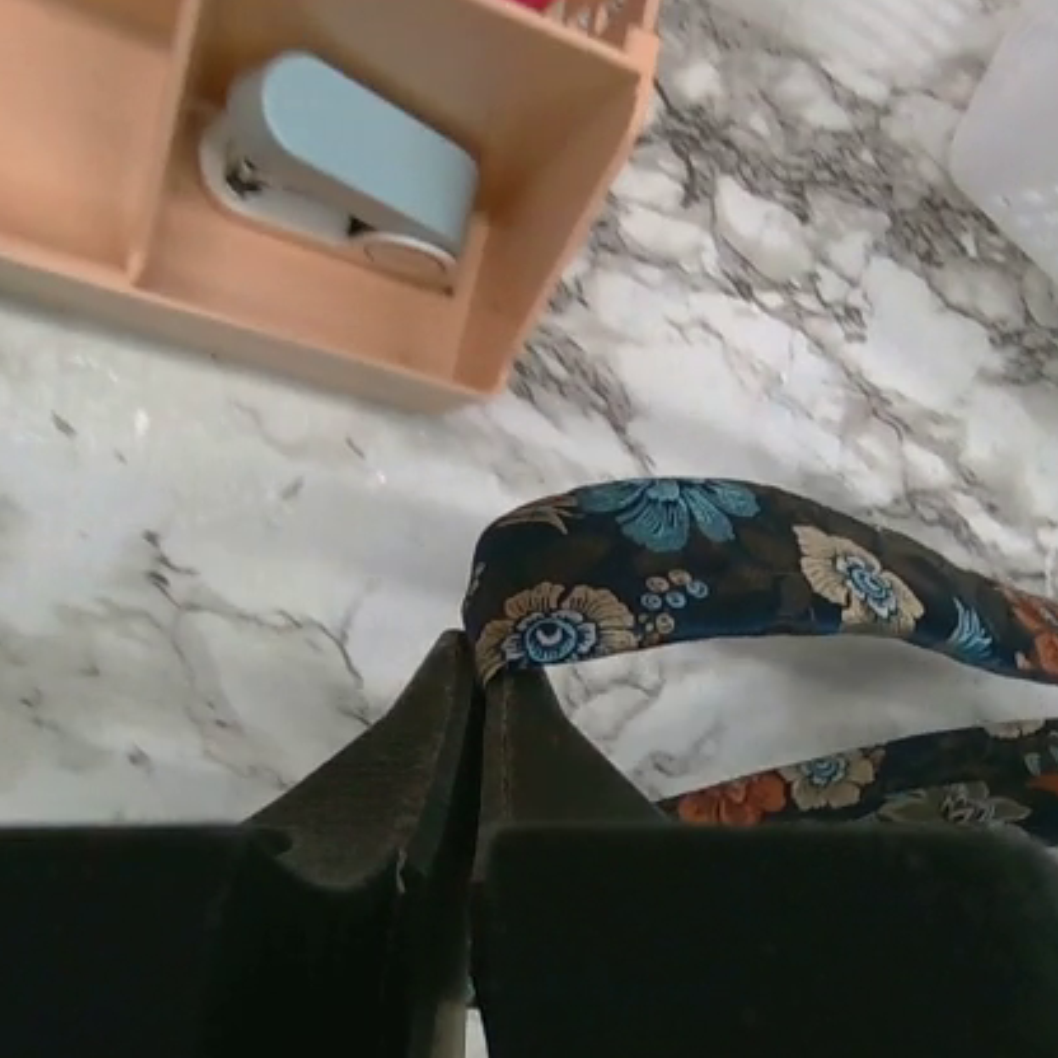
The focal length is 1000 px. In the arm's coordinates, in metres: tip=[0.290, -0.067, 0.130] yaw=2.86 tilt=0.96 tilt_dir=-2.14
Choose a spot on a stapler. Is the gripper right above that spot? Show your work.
Stapler: pixel (336, 161)
Spot straight below the gripper: (335, 614)
Gap right in the picture ≈ -0.010 m
Gap up in the picture ≈ 0.099 m
Picture right, in the arm's axes = (cos(yaw), sin(yaw)) = (cos(2.86), sin(2.86)) = (-0.961, 0.278)
Picture up, in the arm's axes = (-sin(yaw), cos(yaw)) = (-0.278, -0.961)
Move = gap right × picture right + gap up × picture up = -0.010 × (-0.961, 0.278) + 0.099 × (-0.278, -0.961) = (-0.018, -0.098) m
Goal = tip + move = (0.290, -0.067) + (-0.018, -0.098) = (0.272, -0.165) m
Distance to move = √((-0.018)² + (-0.098)²) = 0.100 m
Lined up (within 0.02 m)? 0.100 ≥ 0.02, so no
